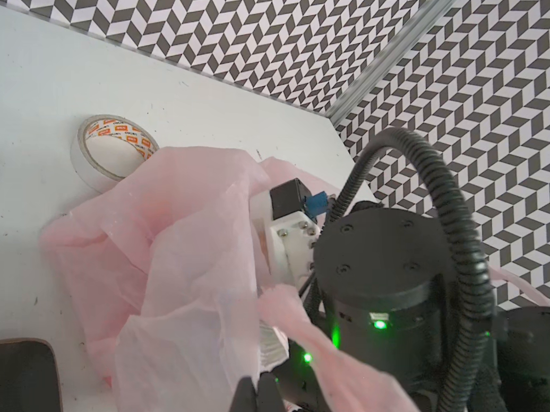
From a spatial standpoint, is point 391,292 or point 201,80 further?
point 201,80

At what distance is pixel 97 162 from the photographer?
1.115ft

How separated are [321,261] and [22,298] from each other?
233 millimetres

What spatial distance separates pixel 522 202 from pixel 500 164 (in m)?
0.070

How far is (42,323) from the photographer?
10.14 inches

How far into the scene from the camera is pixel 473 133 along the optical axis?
27.60 inches

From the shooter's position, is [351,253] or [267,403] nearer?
[267,403]

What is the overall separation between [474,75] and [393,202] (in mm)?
276

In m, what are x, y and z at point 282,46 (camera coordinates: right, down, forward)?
(0.014, -0.278, 0.657)

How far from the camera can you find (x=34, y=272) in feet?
0.890

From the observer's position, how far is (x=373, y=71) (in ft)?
2.641

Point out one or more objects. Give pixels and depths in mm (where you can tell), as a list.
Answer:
- bag (183, 231)
- tape roll (114, 148): 391 mm

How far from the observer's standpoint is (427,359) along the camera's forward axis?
6.43 inches

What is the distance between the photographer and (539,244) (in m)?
0.642

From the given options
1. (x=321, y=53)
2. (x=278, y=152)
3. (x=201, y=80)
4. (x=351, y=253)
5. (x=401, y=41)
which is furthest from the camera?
(x=401, y=41)

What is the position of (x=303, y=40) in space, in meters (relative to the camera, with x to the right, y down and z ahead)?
(0.053, -0.293, 0.667)

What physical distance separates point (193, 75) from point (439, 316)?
1.694 feet

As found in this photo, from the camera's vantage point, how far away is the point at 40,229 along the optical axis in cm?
29.2
